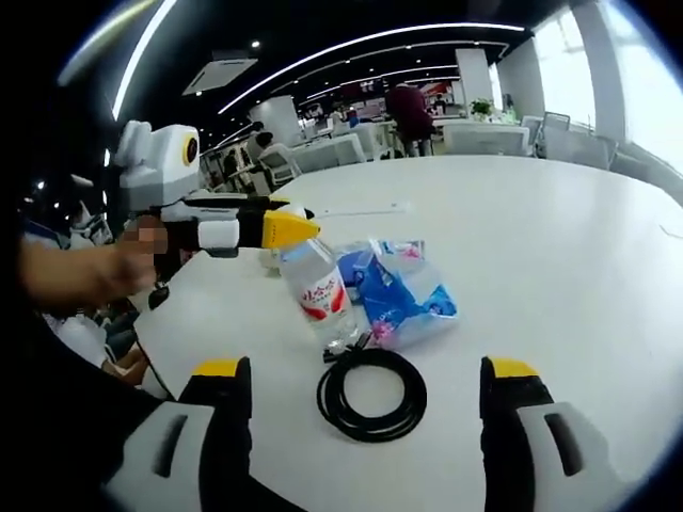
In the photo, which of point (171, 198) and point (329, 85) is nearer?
point (171, 198)

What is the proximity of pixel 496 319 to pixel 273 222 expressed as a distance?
0.279 m

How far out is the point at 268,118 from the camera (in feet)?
15.134

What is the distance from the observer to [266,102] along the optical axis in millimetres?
4427

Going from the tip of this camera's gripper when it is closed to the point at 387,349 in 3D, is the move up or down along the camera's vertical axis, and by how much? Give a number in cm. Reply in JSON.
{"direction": "down", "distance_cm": 4.9}

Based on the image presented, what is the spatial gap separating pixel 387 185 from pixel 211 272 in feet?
2.069

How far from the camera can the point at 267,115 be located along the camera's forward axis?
15.025 feet

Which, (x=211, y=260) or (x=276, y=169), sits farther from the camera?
(x=276, y=169)

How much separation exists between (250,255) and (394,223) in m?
0.388

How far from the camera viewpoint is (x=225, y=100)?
144.83 inches

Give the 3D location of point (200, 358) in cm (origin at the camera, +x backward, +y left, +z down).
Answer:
(-29.9, 28.4, 17.5)

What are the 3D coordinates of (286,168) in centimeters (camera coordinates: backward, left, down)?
(-272.3, 97.6, -123.7)

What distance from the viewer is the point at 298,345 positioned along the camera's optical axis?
0.298m

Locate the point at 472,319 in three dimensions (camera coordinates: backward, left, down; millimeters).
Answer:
(-261, -146, 76)

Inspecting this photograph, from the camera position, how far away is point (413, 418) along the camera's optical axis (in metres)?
0.179

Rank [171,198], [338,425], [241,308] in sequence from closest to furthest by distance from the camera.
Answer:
1. [171,198]
2. [338,425]
3. [241,308]

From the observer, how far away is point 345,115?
2.972 m

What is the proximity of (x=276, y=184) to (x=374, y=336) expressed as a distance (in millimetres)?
3220

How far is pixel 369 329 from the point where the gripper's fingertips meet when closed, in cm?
16.9

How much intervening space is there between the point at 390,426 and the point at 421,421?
0.032m

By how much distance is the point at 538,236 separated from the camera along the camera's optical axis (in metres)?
0.346

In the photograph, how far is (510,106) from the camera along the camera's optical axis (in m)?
2.991

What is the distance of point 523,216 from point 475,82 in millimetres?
5258

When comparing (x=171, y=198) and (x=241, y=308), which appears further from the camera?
(x=241, y=308)

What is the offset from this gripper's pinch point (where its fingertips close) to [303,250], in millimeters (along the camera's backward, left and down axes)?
(-78, 63, -65)

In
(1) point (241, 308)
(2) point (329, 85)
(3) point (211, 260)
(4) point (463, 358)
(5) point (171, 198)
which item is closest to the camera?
(5) point (171, 198)

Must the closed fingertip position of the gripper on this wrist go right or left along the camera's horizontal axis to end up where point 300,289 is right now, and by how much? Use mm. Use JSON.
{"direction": "left", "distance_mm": 70}
